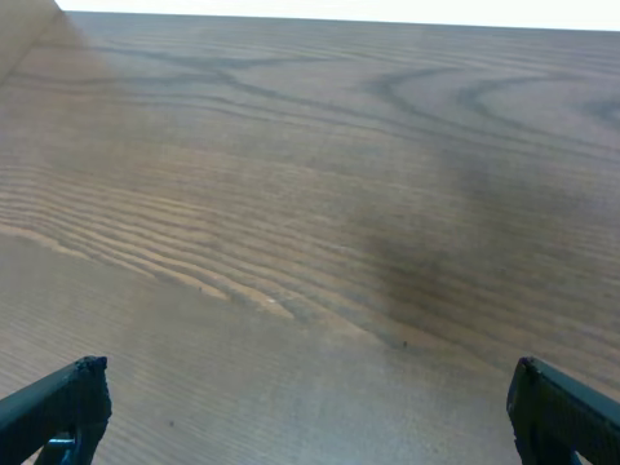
Input: Say the depth of pixel <132, 384>. [inches] Roughly is fine. Just the number.
Output: 13
Input: Say the depth of pixel <136, 350>. [inches] Roughly is fine. Just the number.
Output: 14
Input: Say the depth of pixel <115, 323>. [inches] Roughly is fine. Just the number.
Output: 14
Input: Say the depth of pixel <386, 253>. [inches] Roughly is fine. Just the number.
Output: 14
Input: Say the depth of pixel <490, 190>. [inches] Roughly is fine. Just the number.
Output: 14
